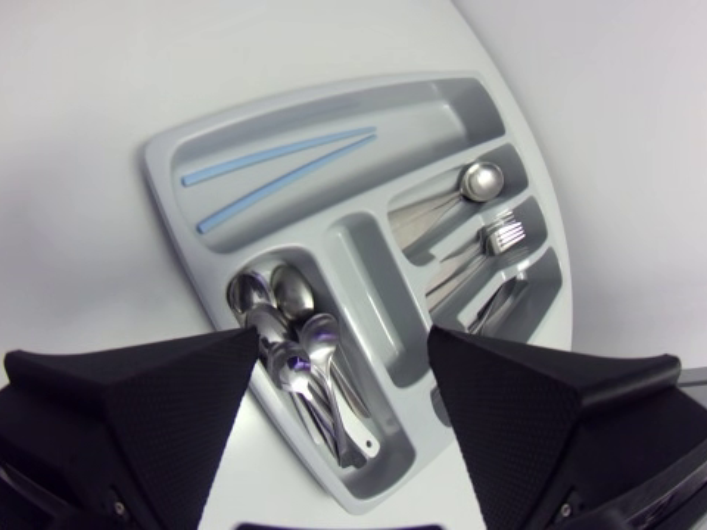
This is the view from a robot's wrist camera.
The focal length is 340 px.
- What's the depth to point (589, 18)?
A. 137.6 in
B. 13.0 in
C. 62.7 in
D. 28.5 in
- B
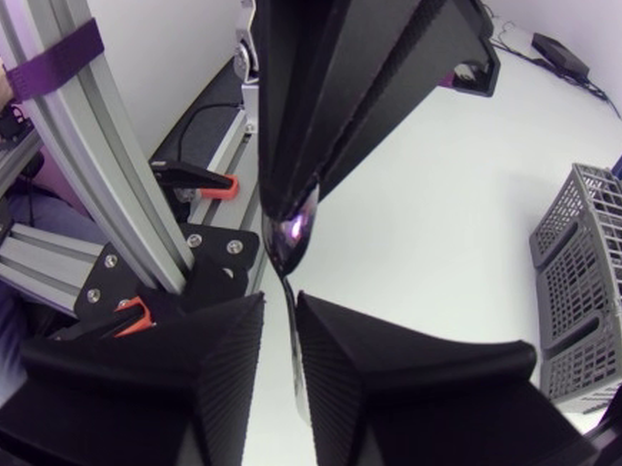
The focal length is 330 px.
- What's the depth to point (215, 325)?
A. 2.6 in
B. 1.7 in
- A
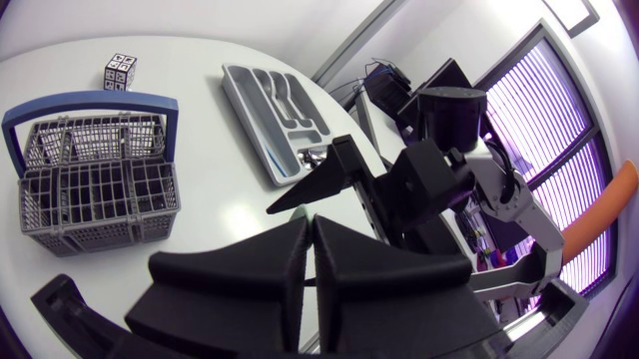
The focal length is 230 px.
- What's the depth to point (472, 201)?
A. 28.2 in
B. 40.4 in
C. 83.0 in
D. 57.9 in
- D
